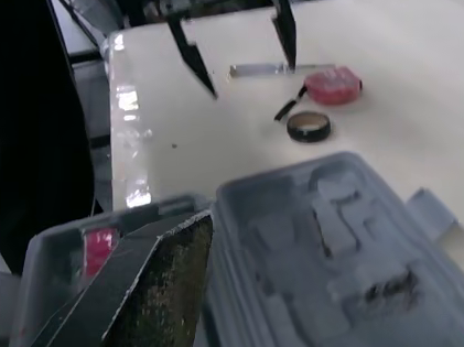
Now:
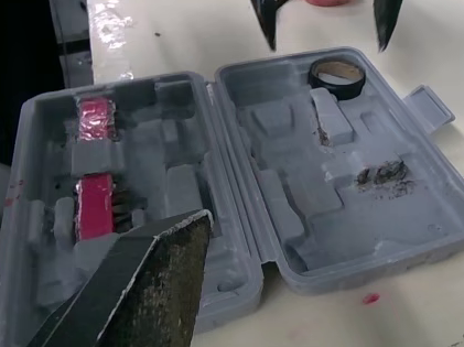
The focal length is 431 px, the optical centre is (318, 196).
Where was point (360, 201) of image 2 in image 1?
[370, 318]
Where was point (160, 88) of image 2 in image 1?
[163, 213]
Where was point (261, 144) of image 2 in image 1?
[266, 263]
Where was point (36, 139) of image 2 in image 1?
[42, 279]
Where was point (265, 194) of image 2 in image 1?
[271, 323]
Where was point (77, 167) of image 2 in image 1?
hidden
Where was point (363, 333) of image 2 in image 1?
out of view
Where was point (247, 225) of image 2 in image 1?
out of view
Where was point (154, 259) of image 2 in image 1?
on the gripper
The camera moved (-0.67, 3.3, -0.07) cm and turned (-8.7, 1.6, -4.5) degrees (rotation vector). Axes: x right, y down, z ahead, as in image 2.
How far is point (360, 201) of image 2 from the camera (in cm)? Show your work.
Match in image 1: (370, 318)
Lens distortion: small
Without the rotation = (370, 318) rotated by (8.7, -1.6, 4.5) degrees = (350, 253)
Shift in y = 253 - 201 = 52 px
Pixels from centre = 253 - 196 = 57 px
Depth = (focal length * move down - pixels from centre * move ahead) / shift = (431 * 3.3 - 57 * (-0.07)) / 52 = (1422.3 - (-3.99)) / 52 = 1426.29 / 52 = 27.4 cm
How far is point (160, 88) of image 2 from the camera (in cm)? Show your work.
Match in image 1: (163, 213)
Lens distortion: small
Without the rotation = (163, 213) rotated by (8.7, -1.6, 4.5) degrees = (150, 134)
Shift in y = 134 - 88 = 46 px
Pixels from centre = 134 - 196 = -62 px
Depth = (focal length * move down - pixels from centre * move ahead) / shift = (431 * 3.3 - (-62) * (-0.07)) / 46 = (1422.3 - 4.34) / 46 = 1417.96 / 46 = 30.8 cm
